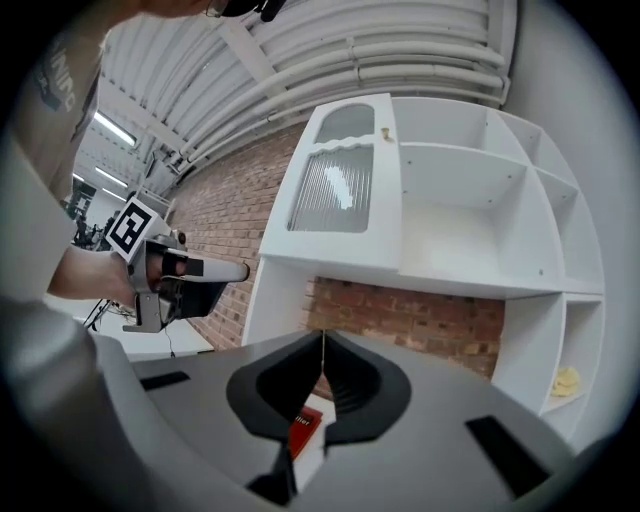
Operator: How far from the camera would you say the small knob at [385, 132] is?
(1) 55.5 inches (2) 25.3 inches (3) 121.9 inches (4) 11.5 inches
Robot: 4
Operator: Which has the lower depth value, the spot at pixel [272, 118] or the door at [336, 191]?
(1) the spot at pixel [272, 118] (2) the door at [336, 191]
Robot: 2
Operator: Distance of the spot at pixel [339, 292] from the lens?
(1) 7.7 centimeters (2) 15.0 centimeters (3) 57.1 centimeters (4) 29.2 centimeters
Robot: 3
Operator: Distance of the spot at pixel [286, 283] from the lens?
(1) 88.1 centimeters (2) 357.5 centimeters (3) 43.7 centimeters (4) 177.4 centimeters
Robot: 3
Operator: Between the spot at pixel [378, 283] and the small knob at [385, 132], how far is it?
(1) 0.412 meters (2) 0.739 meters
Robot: 1
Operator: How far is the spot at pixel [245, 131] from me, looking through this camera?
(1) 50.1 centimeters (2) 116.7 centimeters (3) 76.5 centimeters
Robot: 2
